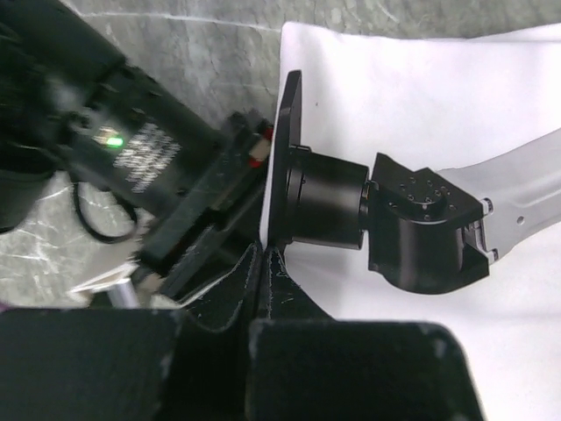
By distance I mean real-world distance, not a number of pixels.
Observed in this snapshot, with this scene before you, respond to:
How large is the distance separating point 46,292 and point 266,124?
0.29 m

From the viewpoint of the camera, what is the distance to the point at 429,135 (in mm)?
202

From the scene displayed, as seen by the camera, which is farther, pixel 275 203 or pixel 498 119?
pixel 498 119

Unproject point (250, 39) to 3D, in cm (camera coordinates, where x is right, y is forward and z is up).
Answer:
(-2.0, 24.1, 12.2)

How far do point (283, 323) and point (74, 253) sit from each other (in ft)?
1.09

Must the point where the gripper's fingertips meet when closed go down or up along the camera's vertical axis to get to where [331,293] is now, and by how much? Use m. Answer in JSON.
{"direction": "down", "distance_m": 0.034}

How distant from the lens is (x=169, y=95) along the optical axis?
0.17 meters

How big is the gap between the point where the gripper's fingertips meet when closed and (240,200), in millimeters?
32

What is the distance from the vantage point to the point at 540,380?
7.78 inches

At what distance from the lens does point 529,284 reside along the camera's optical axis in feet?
0.63

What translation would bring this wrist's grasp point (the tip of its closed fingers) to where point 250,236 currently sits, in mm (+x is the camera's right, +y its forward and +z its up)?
(-9, 29, 5)

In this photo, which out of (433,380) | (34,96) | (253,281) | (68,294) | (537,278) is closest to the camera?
(433,380)

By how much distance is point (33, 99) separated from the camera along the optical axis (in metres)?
0.14

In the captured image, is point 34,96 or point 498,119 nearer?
point 34,96

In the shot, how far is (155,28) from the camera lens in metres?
0.26

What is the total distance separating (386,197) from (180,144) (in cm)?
9.5

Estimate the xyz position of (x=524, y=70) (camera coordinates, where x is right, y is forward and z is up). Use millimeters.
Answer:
(136, 188, 79)

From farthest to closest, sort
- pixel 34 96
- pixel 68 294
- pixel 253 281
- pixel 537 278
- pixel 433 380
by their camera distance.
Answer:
pixel 68 294
pixel 537 278
pixel 34 96
pixel 253 281
pixel 433 380

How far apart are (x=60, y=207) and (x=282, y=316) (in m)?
0.31

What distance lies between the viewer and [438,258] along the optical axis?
0.14 m

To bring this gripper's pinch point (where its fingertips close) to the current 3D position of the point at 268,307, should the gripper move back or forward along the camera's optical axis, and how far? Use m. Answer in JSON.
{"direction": "back", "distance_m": 0.068}

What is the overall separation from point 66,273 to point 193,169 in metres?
0.23

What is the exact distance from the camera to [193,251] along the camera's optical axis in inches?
6.40

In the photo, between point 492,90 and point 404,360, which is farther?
point 492,90

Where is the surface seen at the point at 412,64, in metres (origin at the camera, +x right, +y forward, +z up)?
(0.079, 0.201, 0.087)

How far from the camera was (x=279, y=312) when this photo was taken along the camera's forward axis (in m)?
0.08

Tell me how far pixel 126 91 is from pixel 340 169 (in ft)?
0.32
